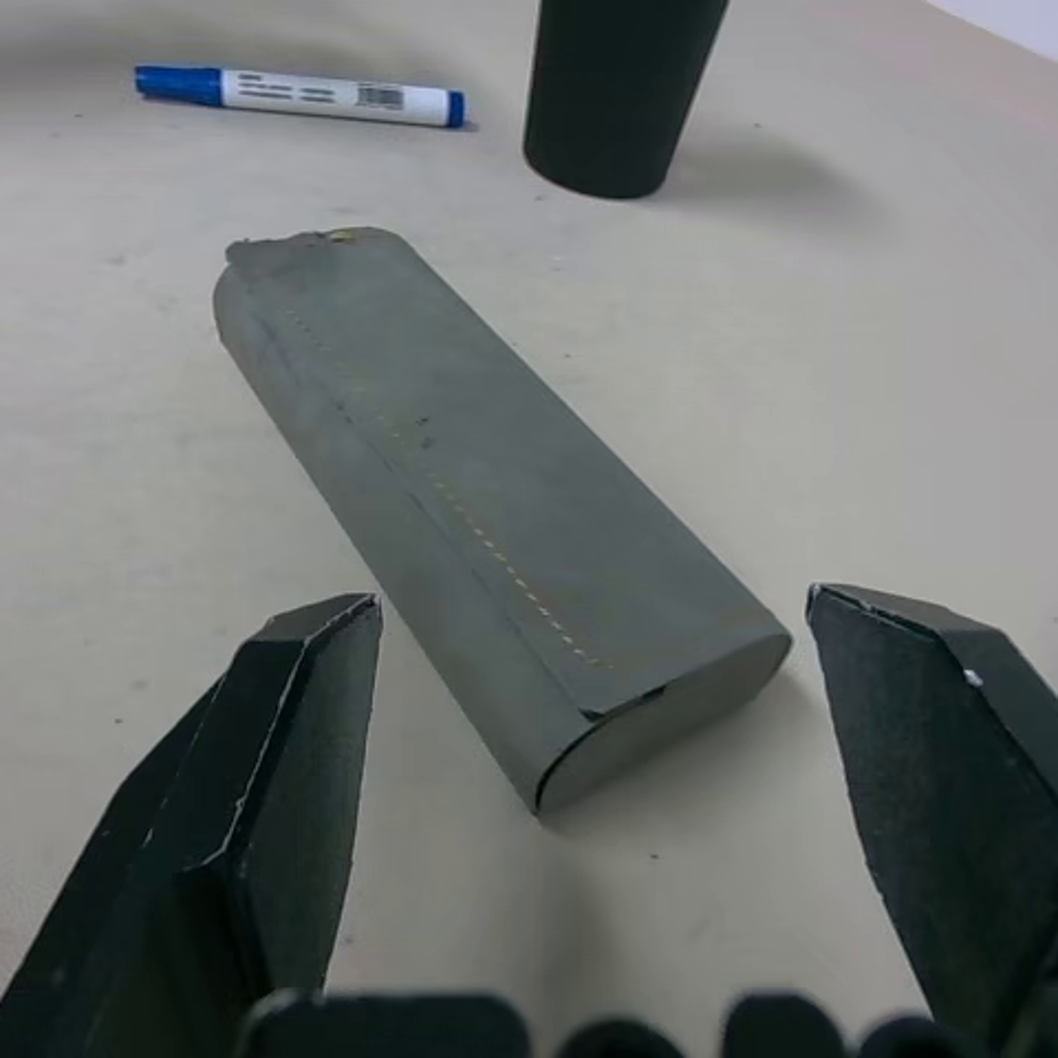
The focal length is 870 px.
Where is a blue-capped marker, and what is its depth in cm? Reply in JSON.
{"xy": [210, 87], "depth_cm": 31.9}
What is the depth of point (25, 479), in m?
0.186
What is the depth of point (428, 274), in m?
0.217
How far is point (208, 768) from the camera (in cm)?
6.7
